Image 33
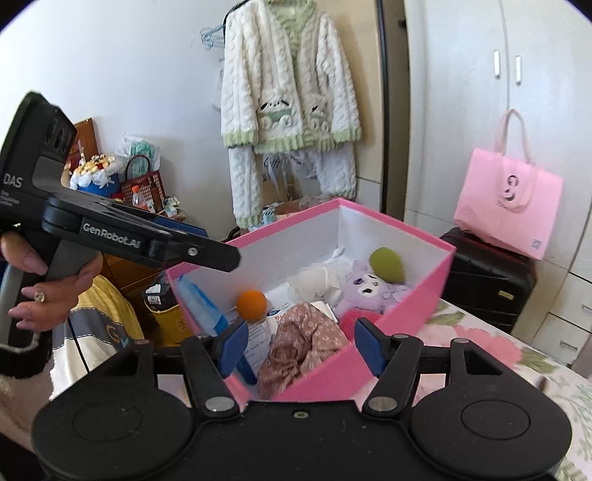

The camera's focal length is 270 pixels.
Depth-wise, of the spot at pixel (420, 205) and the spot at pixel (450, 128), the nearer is the spot at pixel (450, 128).
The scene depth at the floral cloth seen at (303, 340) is 29.2 cm.
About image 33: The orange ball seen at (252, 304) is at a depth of 35.8 cm.
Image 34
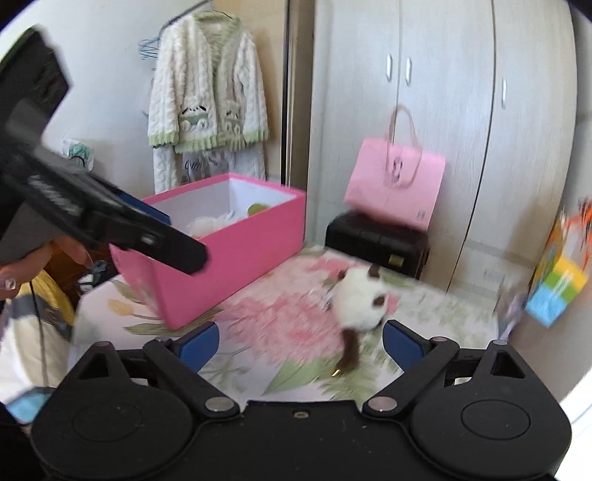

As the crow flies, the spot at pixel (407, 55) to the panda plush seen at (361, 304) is 93.4 cm.
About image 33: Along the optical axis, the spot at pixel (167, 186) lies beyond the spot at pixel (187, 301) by 108.5 cm.
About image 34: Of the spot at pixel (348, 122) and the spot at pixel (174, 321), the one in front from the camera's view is the spot at pixel (174, 321).
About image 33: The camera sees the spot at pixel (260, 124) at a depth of 87.1 cm.
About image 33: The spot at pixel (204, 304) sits 23.0 cm from the camera.
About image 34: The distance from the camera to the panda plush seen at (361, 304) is 32.5 cm.
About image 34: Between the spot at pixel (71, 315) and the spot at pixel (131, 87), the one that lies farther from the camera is the spot at pixel (131, 87).
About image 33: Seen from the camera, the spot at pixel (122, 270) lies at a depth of 100.3 cm.
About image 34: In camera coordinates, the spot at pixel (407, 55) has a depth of 72.4 cm.
